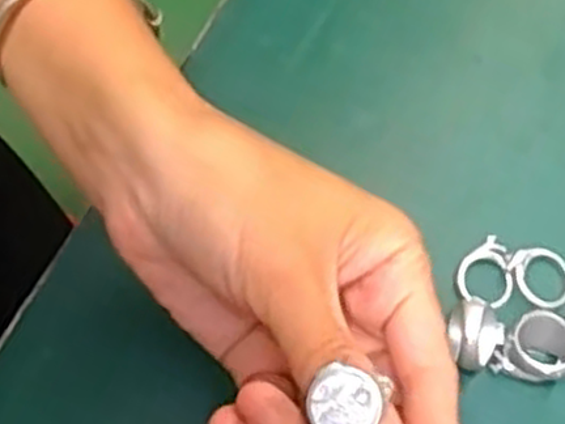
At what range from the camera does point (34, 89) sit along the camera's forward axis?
0.297 meters

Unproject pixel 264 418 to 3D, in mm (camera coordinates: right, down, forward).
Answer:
(-4, 49, 222)

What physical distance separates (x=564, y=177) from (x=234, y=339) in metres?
0.159

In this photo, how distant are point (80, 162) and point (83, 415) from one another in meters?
0.095

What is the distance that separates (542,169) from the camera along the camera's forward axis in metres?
0.355

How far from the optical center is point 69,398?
0.321m

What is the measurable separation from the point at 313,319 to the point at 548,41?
0.649ft

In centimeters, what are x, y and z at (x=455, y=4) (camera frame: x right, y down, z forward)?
(7.2, -8.6, 37.6)

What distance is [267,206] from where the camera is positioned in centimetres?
23.9

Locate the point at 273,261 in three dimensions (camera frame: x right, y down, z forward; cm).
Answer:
(-0.2, 1.2, 23.4)

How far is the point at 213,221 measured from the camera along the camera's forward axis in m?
0.238

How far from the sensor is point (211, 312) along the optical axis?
266mm

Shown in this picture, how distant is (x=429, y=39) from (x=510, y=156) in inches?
2.27

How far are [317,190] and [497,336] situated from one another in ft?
0.368

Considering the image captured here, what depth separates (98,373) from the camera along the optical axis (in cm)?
32.4

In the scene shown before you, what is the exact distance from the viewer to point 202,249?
0.241 m

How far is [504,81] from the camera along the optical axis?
1.198 feet
